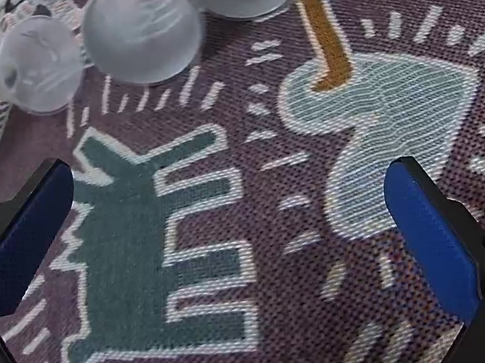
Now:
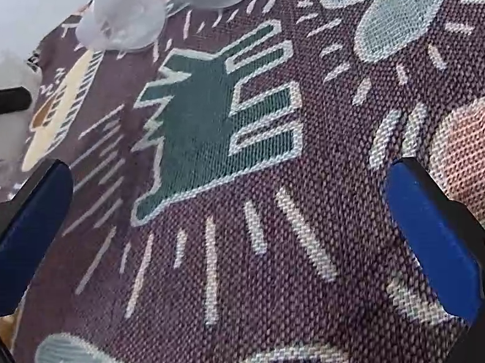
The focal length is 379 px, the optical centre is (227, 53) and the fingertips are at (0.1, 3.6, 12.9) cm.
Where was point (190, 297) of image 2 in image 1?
out of view
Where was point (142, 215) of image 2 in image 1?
[75, 361]
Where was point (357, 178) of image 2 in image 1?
out of view
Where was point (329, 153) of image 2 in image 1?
[290, 357]
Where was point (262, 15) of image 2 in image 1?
[201, 112]
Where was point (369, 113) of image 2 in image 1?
[342, 317]
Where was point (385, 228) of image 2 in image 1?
out of view
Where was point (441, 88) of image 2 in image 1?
[431, 303]
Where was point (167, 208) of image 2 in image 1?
out of view
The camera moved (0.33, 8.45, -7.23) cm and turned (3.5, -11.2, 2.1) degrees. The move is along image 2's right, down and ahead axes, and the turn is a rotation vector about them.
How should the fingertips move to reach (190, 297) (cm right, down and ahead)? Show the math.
Same point in image 1: out of view, so can't triangulate
Depth by eye ≈ 16.0 cm
Right of the camera ≈ -1.9 cm
Down from the camera ≈ 12.2 cm
Offset = (right, down, depth) − fingertips = (-1.9, 12.2, 16.0) − (0.1, 3.6, 12.9) = (-2.0, 8.6, 3.1) cm
Would the fingertips close on that exact spot? no
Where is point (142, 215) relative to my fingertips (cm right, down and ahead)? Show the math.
Same point in image 1: (75, 361)
Lens distortion: too large to triangulate
Depth by eye ≈ 22.5 cm
Right of the camera ≈ -5.5 cm
Down from the camera ≈ 10.5 cm
Offset = (right, down, depth) − fingertips = (-5.5, 10.5, 22.5) − (0.1, 3.6, 12.9) = (-5.6, 6.9, 9.6) cm
Would the fingertips close on that exact spot? no
